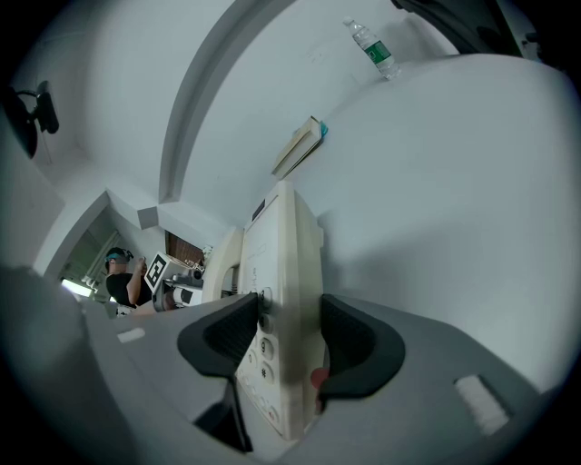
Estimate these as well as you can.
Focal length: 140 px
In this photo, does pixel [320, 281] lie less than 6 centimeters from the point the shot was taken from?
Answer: No.
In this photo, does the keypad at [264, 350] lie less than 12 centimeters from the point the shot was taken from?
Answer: Yes.
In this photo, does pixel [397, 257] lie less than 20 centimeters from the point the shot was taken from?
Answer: Yes.
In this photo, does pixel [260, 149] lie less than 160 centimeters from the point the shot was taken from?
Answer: Yes.
